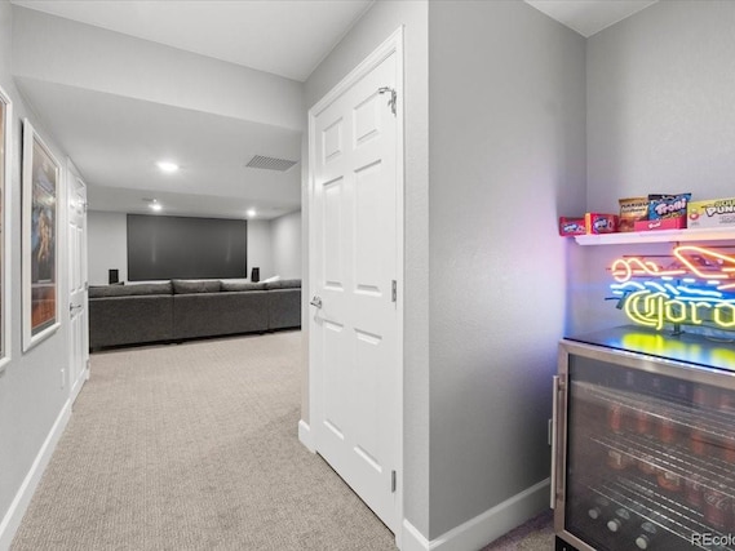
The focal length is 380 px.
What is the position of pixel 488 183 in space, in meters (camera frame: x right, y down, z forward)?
(0.52, -0.39, 1.62)

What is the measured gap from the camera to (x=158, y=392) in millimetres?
3457

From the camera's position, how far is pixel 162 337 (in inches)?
208

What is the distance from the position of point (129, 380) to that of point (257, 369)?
1260 millimetres

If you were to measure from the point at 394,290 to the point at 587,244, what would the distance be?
103 centimetres

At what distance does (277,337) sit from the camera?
19.5 feet

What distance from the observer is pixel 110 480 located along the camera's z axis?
207cm

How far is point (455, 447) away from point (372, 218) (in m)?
1.05

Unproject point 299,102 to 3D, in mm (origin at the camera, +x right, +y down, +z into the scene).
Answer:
(-460, -1161, 2519)

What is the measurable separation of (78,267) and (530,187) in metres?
3.91

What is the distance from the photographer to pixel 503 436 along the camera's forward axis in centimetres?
168

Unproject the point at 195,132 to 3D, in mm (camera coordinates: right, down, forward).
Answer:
(-1214, -1013, 2645)

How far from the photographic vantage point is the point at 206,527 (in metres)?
1.70

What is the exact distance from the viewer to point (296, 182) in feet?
15.1

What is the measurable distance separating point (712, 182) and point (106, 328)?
602 centimetres

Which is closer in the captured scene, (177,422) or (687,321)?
(687,321)

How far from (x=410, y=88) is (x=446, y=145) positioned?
28cm

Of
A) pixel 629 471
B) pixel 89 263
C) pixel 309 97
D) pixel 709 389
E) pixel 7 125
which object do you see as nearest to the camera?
pixel 709 389

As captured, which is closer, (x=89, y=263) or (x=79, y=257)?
(x=79, y=257)

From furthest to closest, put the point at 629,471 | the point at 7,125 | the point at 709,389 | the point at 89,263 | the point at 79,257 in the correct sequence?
1. the point at 89,263
2. the point at 79,257
3. the point at 7,125
4. the point at 629,471
5. the point at 709,389

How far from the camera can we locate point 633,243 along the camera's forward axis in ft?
5.93

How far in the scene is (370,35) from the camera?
1.79 m

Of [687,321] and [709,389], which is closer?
[709,389]
